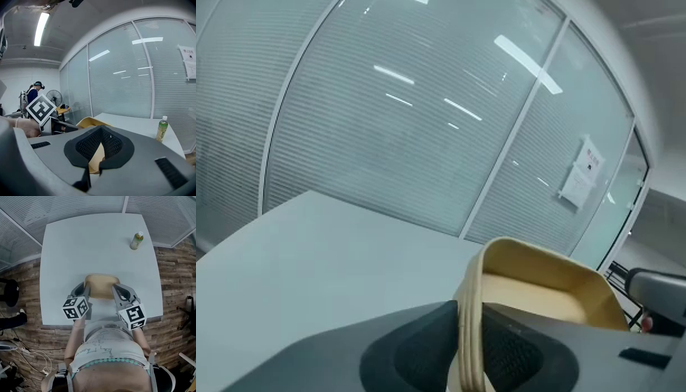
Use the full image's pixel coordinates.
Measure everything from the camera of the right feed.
The estimated depth of the spot at pixel (380, 217) from the camera is 75.6 cm.
By my estimate, the spot at pixel (460, 218) is 90.6 cm from the camera.
The difference in camera distance, the spot at pixel (481, 222) minus the spot at pixel (338, 163), is 21.3 cm.
In this photo, of the spot at pixel (463, 125) and the spot at pixel (562, 177), the one closer to the camera is the spot at pixel (463, 125).
The actual distance between the spot at pixel (427, 171) and the spot at pixel (463, 125) is close to 27.7 cm.
